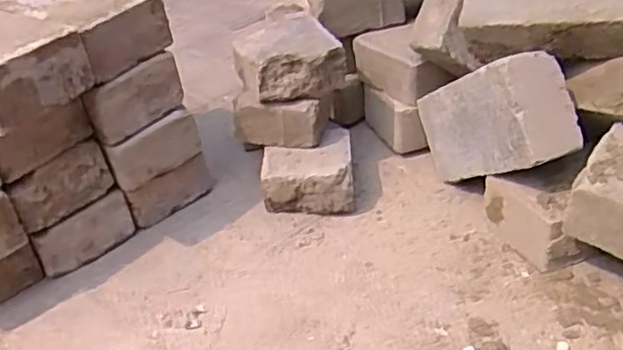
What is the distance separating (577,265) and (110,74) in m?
0.498

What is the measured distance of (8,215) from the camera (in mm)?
635

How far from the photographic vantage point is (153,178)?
2.432 ft

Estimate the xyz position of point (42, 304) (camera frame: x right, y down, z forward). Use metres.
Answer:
(-0.274, 0.133, 0.681)

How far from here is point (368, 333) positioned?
62.5cm

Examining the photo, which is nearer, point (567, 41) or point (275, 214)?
point (567, 41)

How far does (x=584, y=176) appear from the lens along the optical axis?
1.900ft

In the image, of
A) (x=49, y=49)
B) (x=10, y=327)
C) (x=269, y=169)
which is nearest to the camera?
(x=49, y=49)

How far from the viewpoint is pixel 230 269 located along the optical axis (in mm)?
707

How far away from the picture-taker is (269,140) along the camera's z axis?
77.0cm

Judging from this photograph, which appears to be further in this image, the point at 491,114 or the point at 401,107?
the point at 401,107

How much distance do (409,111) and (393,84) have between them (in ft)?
0.126

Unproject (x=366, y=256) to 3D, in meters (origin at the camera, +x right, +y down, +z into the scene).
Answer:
(0.059, 0.087, 0.715)

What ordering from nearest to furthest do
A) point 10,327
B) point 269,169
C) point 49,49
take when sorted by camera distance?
point 49,49 → point 10,327 → point 269,169

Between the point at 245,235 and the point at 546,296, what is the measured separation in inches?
12.65

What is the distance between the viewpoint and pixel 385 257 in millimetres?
710

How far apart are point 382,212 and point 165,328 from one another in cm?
27.6

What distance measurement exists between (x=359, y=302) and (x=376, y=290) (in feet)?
0.077

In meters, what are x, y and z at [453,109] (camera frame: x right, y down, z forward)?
(0.154, -0.071, 0.724)

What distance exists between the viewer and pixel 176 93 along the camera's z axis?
72.5 centimetres

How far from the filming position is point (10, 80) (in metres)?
0.571

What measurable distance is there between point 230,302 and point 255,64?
0.254 metres

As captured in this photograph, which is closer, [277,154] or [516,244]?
[516,244]
